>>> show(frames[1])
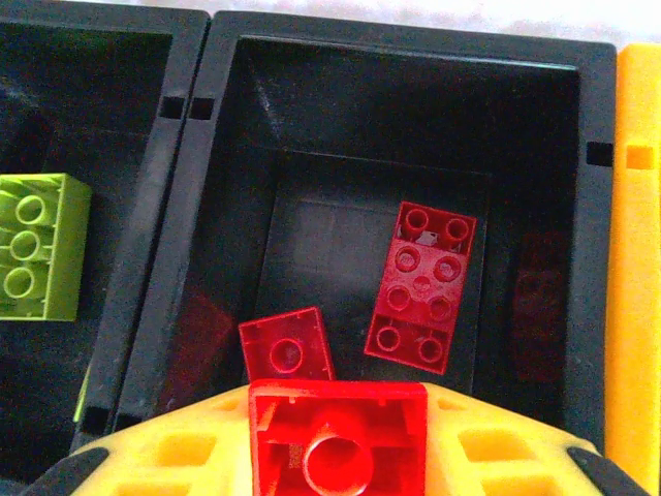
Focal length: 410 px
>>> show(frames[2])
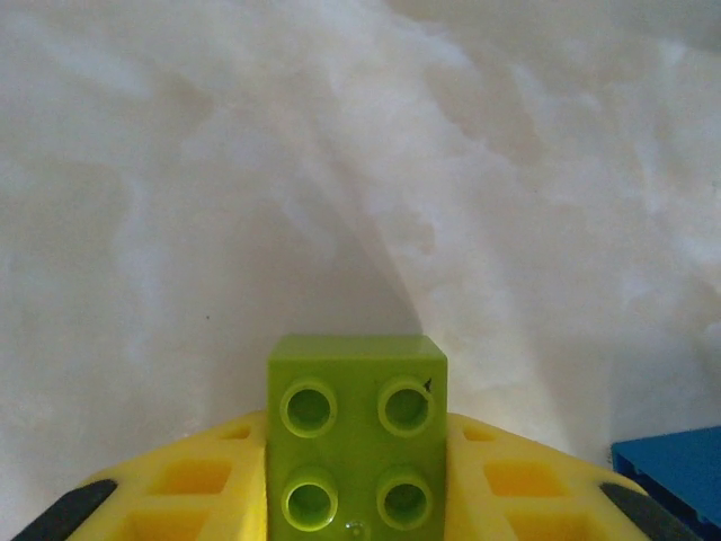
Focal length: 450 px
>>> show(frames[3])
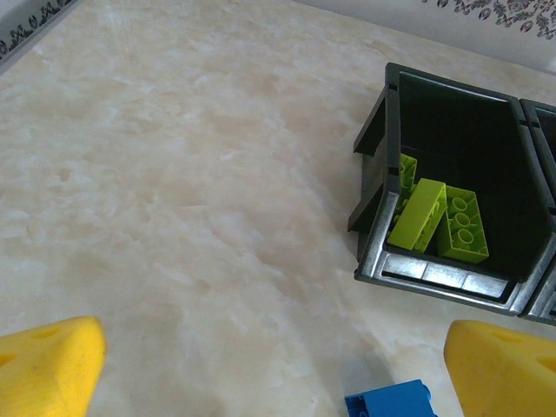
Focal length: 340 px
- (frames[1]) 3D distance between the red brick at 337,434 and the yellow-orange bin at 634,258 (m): 0.087
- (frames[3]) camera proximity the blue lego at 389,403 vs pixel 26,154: blue lego at 389,403
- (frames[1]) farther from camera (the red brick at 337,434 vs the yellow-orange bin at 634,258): yellow-orange bin
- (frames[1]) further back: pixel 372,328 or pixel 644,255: pixel 372,328
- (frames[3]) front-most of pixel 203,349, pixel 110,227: pixel 203,349
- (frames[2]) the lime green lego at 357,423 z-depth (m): 0.075
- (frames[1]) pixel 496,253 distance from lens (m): 0.164
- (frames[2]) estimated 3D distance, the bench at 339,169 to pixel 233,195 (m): 0.023
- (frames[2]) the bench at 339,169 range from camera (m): 0.093
